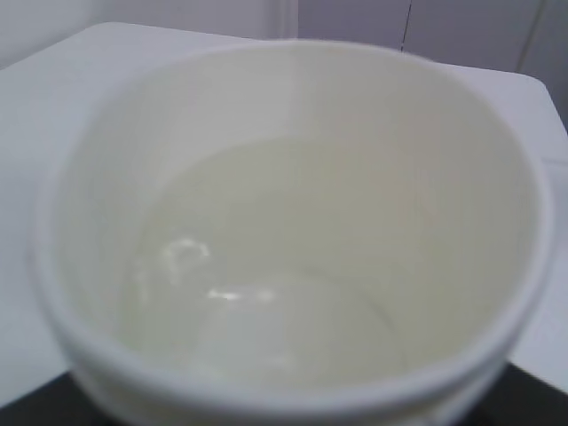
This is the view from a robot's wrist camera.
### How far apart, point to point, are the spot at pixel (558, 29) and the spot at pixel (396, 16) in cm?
50.7

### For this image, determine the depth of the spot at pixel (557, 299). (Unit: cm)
24.0

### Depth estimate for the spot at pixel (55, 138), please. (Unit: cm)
36.2

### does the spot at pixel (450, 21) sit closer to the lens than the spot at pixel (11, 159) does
No.

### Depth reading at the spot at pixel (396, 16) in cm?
142.1

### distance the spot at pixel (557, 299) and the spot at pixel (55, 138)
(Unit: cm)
37.3

